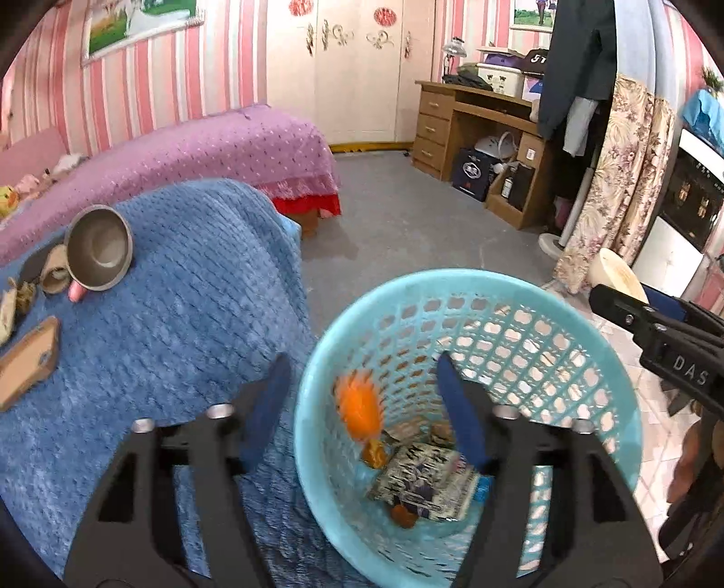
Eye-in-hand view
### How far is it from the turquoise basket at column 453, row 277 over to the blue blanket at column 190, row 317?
Approximately 20.5 centimetres.

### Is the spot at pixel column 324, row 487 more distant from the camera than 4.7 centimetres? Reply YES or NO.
YES.

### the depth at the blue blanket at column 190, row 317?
17.1 centimetres or so.

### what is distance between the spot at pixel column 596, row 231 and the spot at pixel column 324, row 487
It's about 110.8 centimetres.

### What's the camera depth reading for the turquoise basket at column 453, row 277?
Maybe 22.1 centimetres.

